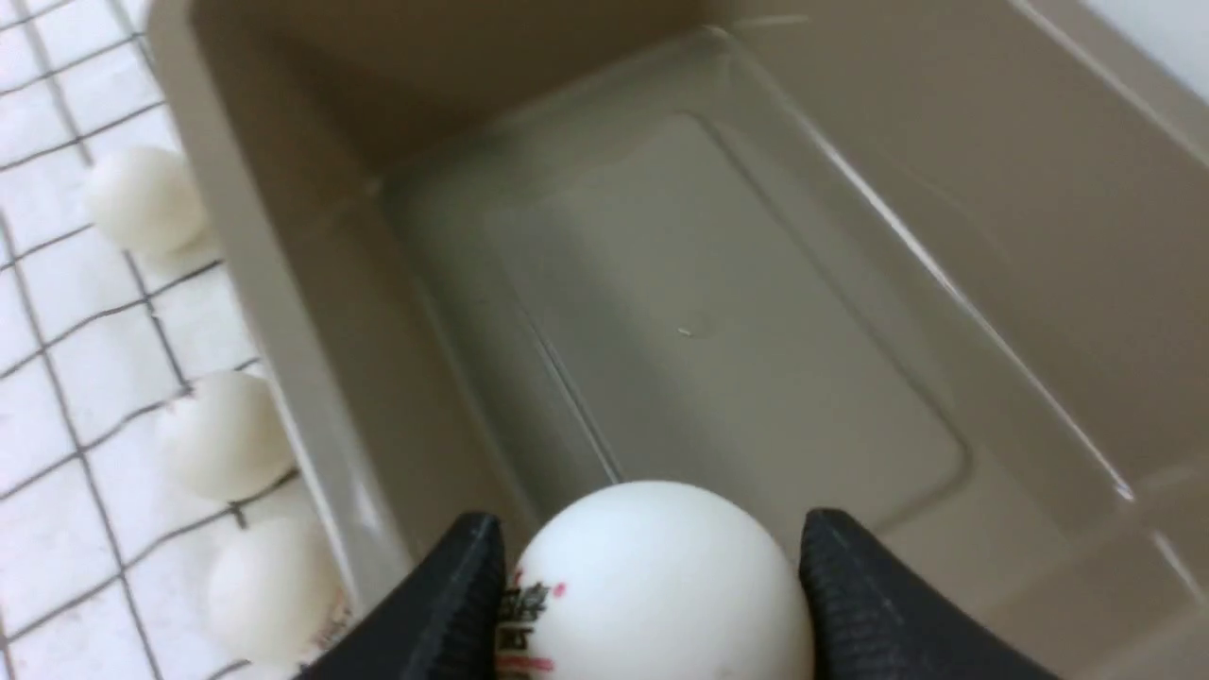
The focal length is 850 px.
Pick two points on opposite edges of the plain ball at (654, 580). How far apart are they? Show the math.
True size ~ 3.4 cm
Edge pixels: (513, 580), (796, 580)
Size in the image = 796 - 513 = 283 px
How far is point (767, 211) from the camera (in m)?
0.308
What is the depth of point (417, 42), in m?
0.316
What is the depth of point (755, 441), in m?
0.266
